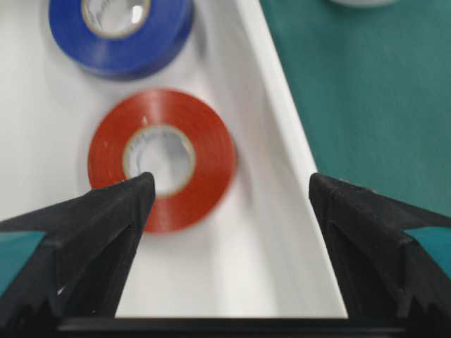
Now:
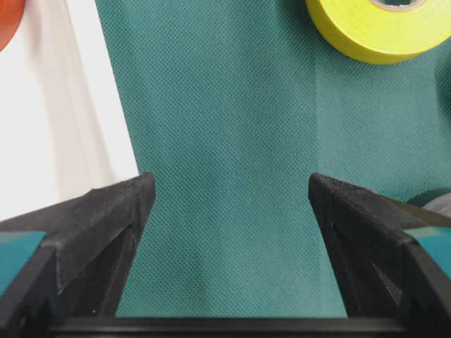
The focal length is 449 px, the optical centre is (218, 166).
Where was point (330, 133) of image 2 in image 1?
out of view
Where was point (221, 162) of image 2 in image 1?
hidden
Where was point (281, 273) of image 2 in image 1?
out of view
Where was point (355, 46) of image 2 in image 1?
out of view
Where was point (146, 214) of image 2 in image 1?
on the gripper
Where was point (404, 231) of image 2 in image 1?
on the gripper
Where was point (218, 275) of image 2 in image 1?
out of view
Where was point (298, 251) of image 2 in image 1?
out of view
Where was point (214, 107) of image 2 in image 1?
hidden
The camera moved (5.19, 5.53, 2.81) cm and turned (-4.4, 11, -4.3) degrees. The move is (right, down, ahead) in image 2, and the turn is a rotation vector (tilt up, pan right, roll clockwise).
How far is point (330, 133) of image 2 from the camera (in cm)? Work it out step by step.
Match in image 1: out of view, so can't triangulate
Depth ≈ 21.0 cm
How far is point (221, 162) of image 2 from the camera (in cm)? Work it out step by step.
Match in image 1: hidden, so can't triangulate
Depth ≈ 20.8 cm
